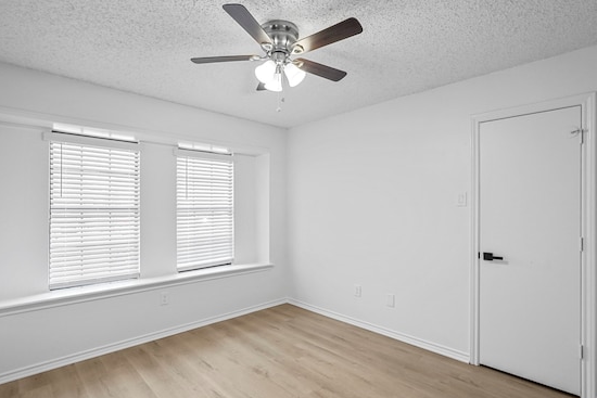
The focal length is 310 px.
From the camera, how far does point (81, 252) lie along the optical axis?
3020 millimetres

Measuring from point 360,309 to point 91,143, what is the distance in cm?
351

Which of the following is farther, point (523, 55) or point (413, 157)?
point (413, 157)

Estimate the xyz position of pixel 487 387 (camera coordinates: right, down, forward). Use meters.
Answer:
(1.50, 1.50, 2.49)

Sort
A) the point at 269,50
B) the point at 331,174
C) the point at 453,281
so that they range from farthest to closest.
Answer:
the point at 331,174 > the point at 453,281 > the point at 269,50

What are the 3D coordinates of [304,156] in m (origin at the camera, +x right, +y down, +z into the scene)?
(0.07, -0.61, 4.48)

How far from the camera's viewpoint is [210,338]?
10.8 ft

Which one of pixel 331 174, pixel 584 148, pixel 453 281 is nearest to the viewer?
pixel 584 148

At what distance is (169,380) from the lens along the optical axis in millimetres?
2483

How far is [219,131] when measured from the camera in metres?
3.89

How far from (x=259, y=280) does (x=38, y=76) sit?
329 centimetres

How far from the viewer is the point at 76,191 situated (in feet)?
9.83

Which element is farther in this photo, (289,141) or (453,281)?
(289,141)

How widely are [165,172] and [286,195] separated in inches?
71.3

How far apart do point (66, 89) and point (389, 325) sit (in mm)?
4047

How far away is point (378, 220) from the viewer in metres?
3.62

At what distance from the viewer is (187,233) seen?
385cm

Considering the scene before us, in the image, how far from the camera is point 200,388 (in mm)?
2376

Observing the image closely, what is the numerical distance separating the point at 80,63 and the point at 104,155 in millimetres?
976

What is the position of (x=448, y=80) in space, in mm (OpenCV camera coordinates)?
(1423, -1125, 3031)

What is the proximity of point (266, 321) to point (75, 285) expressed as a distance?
2.13m

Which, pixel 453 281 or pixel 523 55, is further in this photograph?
pixel 453 281

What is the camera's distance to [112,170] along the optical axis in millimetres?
3207
